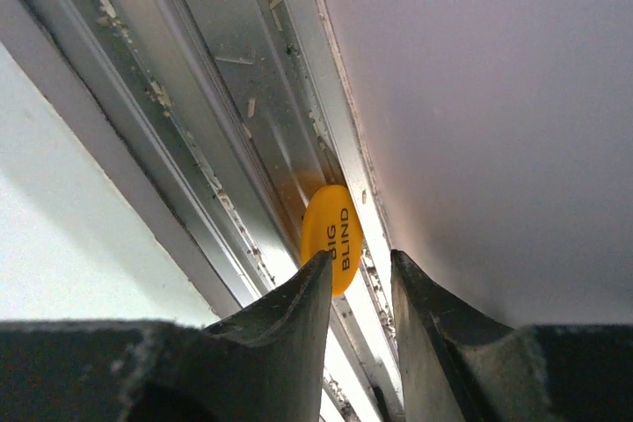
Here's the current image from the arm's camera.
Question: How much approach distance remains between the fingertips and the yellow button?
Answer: The remaining forward travel before the fingers are even with the yellow button is 1.6 cm.

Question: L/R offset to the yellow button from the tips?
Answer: Relative to the jaws, the side-to-side position of the yellow button is 1.1 cm to the left.

